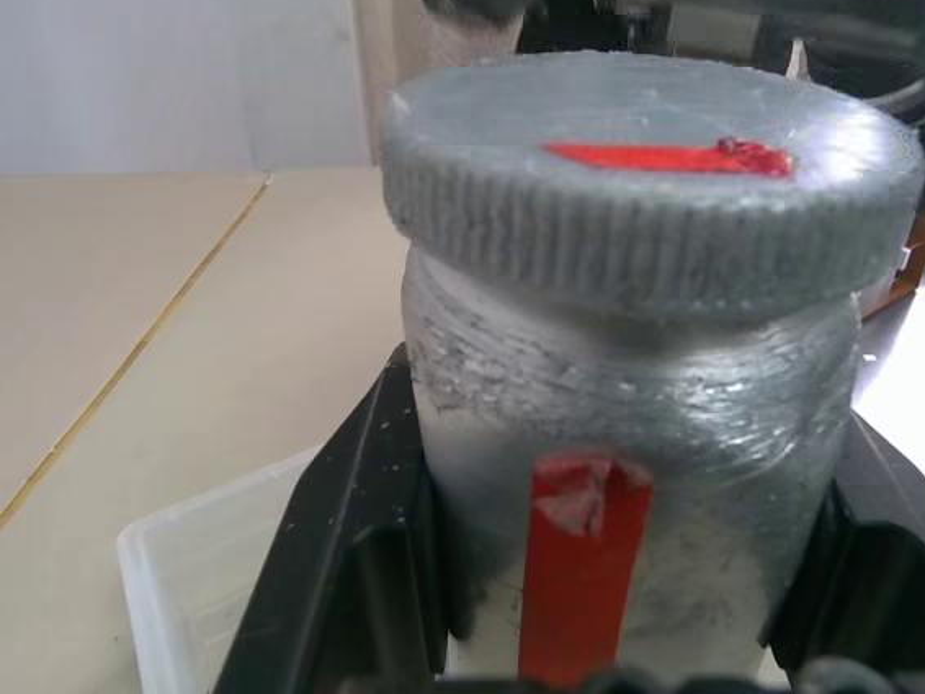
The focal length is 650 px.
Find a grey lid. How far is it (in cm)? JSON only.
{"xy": [638, 221], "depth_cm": 5.0}
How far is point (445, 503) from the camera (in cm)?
6.4
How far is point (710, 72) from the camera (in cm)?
7.5
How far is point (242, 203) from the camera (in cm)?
56.3
